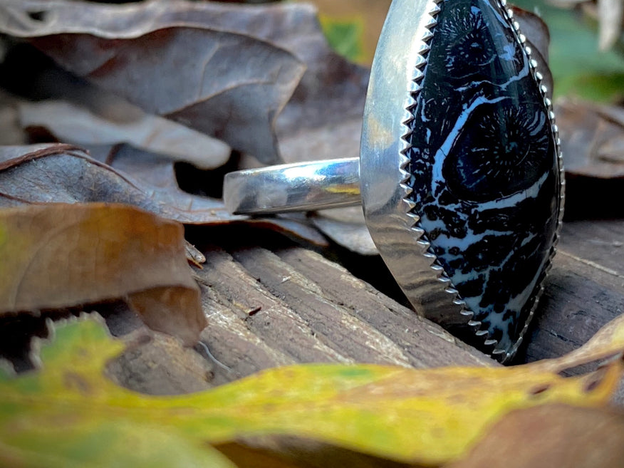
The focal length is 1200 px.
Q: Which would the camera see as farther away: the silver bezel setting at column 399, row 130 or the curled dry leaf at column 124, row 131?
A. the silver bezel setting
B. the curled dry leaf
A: B.
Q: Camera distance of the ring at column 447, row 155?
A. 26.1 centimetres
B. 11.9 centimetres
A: B.
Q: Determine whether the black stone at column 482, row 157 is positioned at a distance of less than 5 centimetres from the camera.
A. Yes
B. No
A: B.
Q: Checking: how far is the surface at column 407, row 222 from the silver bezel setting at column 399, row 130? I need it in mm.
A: 9 millimetres
